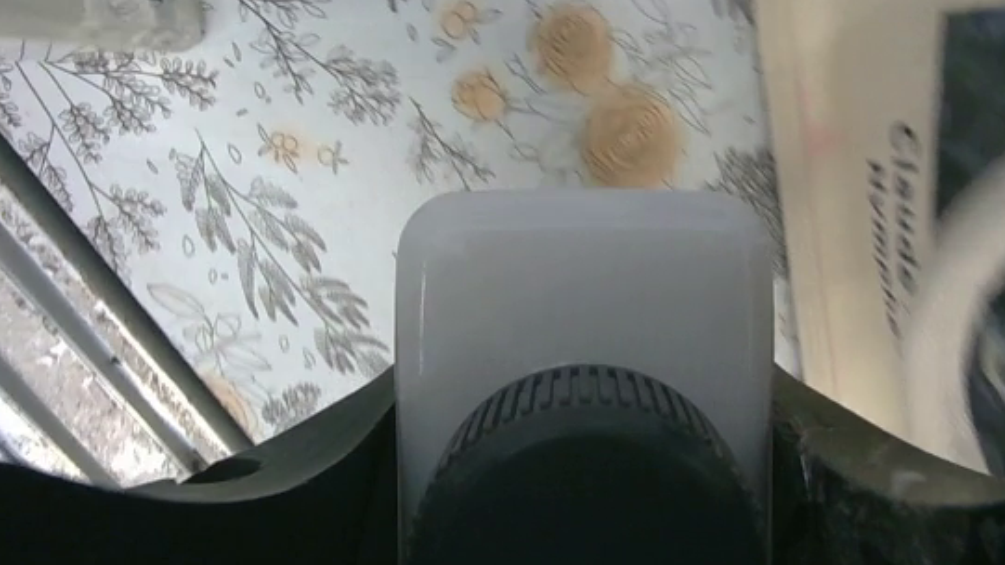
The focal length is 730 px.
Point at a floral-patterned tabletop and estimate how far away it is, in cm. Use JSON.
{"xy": [363, 101], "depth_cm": 25.4}
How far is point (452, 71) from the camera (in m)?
0.257
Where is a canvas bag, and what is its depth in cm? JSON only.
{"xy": [883, 8], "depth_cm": 22.8}
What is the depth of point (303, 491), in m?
0.065
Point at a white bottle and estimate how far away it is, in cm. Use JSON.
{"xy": [582, 296], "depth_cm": 9.1}
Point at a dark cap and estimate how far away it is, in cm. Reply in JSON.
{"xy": [586, 528], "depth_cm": 7.0}
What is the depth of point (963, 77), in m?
0.198
